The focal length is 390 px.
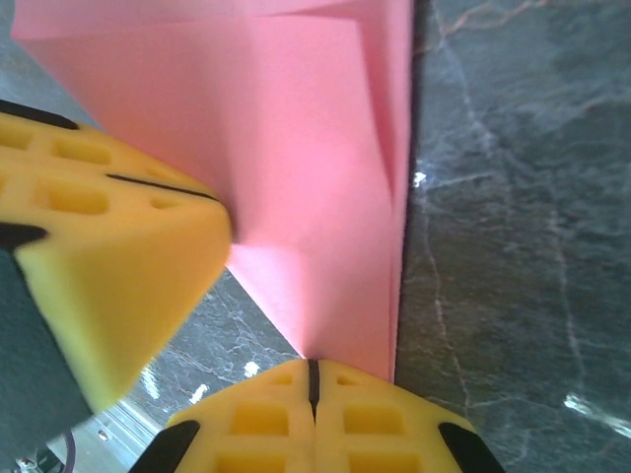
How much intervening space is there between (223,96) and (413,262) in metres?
0.043

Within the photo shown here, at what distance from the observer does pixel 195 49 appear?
2.58 inches

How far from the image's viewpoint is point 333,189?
0.209 feet

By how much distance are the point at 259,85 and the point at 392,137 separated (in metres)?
0.024

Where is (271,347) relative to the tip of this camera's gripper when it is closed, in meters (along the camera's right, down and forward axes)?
(-0.013, -0.005, 0.008)

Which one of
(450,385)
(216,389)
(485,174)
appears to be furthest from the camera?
(216,389)

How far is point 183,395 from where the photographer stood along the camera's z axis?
0.528 feet

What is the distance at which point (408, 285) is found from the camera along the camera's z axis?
0.216 feet

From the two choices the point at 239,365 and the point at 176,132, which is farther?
the point at 239,365

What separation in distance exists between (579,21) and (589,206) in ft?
0.066

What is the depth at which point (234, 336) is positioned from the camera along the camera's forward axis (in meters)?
0.110

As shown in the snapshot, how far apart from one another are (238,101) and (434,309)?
0.160 feet

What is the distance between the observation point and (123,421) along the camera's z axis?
255 mm

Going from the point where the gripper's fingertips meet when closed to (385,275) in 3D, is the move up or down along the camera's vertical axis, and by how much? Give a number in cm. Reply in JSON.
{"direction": "up", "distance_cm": 2.8}

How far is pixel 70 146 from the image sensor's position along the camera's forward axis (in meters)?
0.077

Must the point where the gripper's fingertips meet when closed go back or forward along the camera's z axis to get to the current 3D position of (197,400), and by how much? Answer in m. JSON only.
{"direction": "forward", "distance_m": 0.060}

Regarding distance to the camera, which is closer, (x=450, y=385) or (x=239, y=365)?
(x=450, y=385)

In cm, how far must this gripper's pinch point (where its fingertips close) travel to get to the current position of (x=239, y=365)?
3.5

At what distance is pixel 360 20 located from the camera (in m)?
0.048

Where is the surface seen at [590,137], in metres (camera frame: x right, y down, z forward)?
(0.030, -0.010, 0.042)

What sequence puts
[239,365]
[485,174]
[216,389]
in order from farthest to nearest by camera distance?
[216,389] → [239,365] → [485,174]

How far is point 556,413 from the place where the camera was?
0.061 metres

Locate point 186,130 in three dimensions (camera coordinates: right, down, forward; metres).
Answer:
(-0.026, -0.020, 0.076)

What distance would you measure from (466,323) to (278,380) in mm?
39

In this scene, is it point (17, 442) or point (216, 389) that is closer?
point (17, 442)

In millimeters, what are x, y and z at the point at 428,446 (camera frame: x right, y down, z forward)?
(16, 32, 57)

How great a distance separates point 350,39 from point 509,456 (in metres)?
0.077
